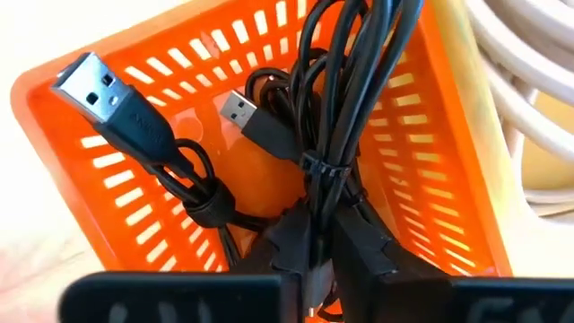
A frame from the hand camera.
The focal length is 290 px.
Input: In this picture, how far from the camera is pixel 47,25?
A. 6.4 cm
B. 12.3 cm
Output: B
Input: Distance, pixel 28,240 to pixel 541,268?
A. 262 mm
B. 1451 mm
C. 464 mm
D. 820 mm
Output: A
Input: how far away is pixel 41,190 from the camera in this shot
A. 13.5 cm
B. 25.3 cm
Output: A
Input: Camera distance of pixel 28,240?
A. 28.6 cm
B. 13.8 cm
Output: B
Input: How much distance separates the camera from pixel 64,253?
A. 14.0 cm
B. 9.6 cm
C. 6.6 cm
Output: A
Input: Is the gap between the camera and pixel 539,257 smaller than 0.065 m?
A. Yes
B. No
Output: B
